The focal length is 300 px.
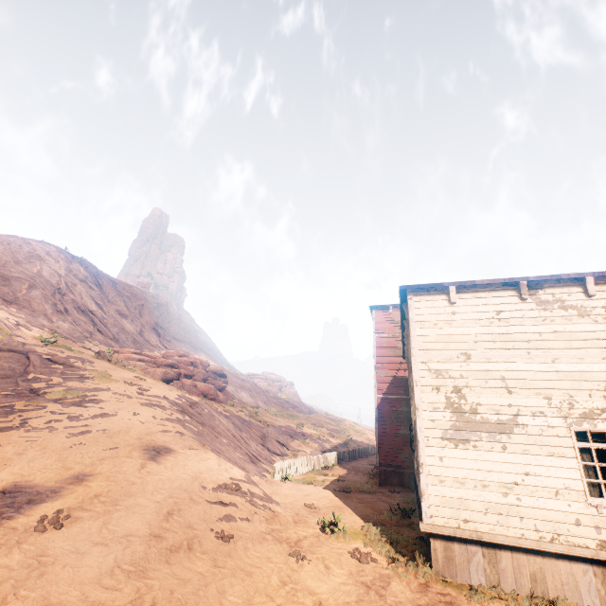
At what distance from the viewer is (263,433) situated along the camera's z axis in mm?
27031

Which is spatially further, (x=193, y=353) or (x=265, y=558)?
(x=193, y=353)

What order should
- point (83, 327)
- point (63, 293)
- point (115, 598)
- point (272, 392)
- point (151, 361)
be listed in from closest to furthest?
point (115, 598)
point (151, 361)
point (83, 327)
point (63, 293)
point (272, 392)

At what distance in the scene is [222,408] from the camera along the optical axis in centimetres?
2570

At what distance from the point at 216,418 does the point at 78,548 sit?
14885 mm

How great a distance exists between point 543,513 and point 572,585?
4.15ft

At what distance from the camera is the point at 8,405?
12.9 metres

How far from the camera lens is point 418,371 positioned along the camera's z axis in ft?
27.7

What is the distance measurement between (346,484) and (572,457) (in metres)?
12.3

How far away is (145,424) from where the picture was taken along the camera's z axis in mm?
13195

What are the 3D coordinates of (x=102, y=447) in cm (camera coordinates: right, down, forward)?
(-693, 500, 1048)

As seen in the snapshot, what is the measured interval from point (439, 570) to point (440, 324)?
584 centimetres

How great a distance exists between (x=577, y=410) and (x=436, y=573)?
4964mm

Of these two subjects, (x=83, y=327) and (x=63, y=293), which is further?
(x=63, y=293)

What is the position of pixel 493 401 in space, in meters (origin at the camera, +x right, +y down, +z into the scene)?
(4.83, 2.48, 7.67)

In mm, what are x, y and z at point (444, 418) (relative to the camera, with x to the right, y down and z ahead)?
(3672, 2984, 7859)

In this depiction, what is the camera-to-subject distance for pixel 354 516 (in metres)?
11.2

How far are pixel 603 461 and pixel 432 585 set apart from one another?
587 inches

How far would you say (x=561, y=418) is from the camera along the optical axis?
715cm

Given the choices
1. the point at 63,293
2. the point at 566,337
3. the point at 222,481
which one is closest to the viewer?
the point at 566,337

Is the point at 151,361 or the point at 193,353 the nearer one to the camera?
the point at 151,361

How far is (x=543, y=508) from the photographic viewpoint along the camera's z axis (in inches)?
262

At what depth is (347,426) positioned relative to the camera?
186 ft
